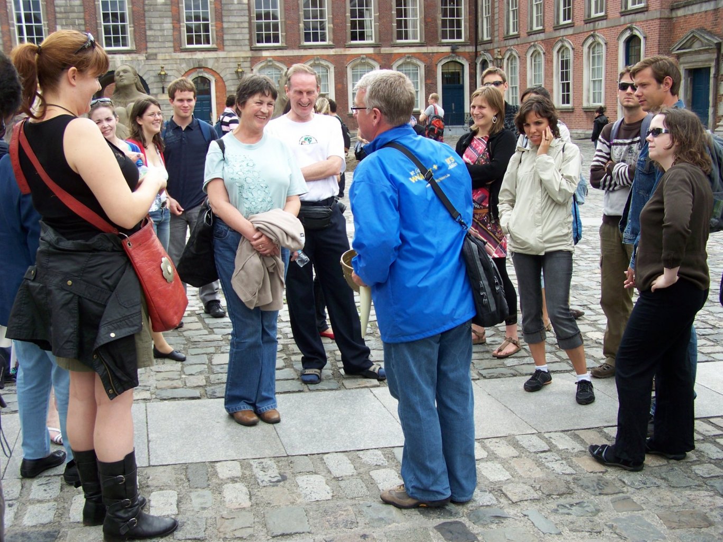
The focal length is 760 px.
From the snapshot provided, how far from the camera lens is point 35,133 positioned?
9.65ft

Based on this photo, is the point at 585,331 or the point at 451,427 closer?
the point at 451,427

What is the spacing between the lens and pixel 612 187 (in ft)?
16.8

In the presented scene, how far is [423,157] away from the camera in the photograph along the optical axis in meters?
3.35

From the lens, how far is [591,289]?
315 inches

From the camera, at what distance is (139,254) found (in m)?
3.10

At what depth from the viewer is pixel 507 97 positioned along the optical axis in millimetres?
41940

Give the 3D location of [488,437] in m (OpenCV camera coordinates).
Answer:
(0.72, 0.95, 4.32)

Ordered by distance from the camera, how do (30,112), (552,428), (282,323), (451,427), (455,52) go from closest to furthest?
1. (30,112)
2. (451,427)
3. (552,428)
4. (282,323)
5. (455,52)

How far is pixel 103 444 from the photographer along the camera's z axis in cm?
315

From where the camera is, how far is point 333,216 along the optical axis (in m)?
5.31

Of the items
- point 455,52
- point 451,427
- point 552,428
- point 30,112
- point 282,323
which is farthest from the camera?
point 455,52

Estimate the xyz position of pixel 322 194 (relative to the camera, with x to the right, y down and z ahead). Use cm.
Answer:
(-27, -53, 523)

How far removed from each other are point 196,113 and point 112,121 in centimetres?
3765

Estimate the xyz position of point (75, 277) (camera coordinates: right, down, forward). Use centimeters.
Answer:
(-113, 3, 300)

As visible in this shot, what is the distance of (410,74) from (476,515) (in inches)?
1648

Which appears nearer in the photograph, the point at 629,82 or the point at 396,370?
the point at 396,370

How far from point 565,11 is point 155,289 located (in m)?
35.2

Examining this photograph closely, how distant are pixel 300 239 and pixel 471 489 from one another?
1714mm

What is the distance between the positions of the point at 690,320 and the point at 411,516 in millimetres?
1713

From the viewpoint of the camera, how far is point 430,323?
331 cm

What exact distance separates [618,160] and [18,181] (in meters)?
3.79

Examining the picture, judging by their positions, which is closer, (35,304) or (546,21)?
(35,304)
